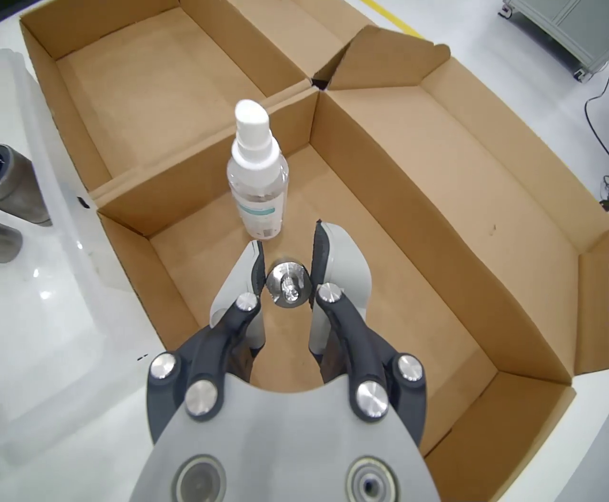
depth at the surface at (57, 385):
18cm
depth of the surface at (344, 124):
21cm
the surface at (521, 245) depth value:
20cm
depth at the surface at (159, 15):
31cm
